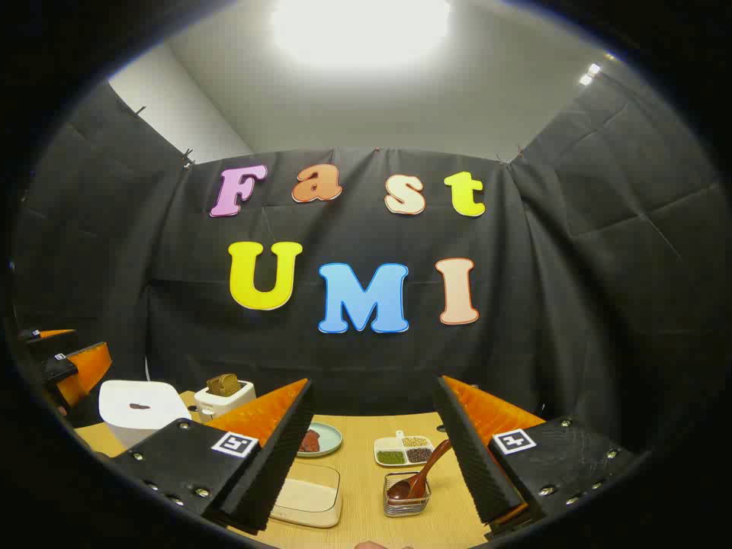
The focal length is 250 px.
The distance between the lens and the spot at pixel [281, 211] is 1.036 metres.
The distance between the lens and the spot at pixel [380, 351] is 0.900 metres.
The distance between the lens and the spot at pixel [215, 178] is 1.046 metres.
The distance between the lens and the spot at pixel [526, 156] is 1.021 metres.
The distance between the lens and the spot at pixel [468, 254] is 1.009 metres.
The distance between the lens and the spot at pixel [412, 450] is 0.481 metres.
